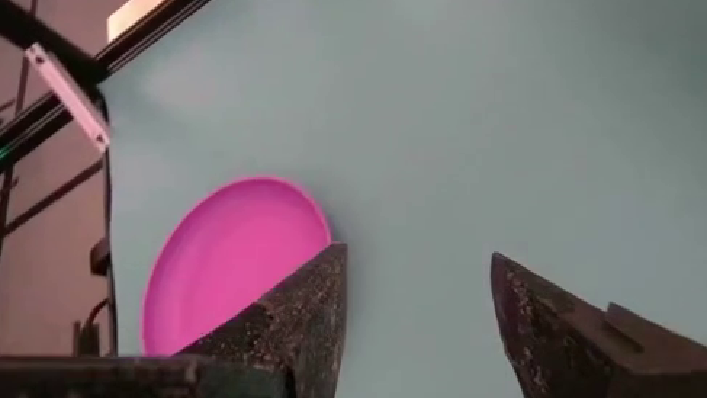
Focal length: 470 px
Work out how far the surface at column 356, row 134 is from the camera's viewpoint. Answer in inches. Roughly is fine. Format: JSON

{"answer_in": 17}

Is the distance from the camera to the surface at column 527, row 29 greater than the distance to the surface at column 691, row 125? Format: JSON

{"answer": true}

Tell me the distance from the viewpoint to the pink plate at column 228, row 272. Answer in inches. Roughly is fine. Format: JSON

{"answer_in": 17}

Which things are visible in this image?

A pink plate, two dark gripper fingers, a pale grey-green surface, dark bars, a cable and a light-coloured strip are visible.

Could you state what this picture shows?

The picture shows a robot gripper's two dark fingers over a pale grey-green surface with a bright pink plate on it.

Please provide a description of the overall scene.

A bright pink, round plate rests on a pale grey-green surface, partly hidden behind one of two dark, worn gripper fingers that reach in from the bottom of the view. At the left, beyond the edge of the surface, there are dark bars, a cable and a light-coloured strip. The rest of the surface in view is largely bare.

